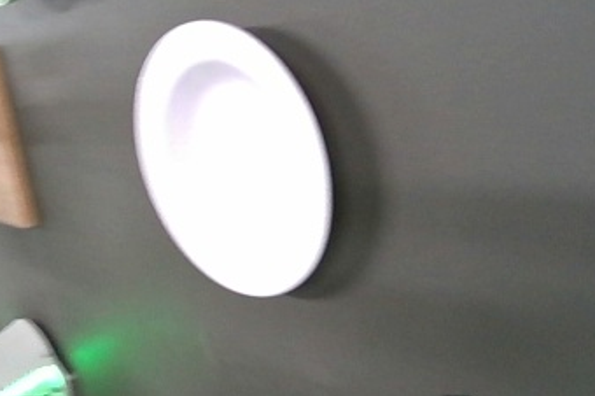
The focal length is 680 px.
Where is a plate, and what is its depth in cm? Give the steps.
Pixel: (230, 148)
Edges: (188, 23), (277, 292)
Size in pixels = √((277 − 188)² + (292 − 23)²) = 283 px
Actual size ≈ 21.4 cm
Distance from the camera = focal length × actual size ÷ size in pixels = 680 × 21.4 ÷ 283 = 51.4 cm
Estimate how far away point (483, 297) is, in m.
0.430
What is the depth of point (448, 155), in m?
0.419
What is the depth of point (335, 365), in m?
0.549
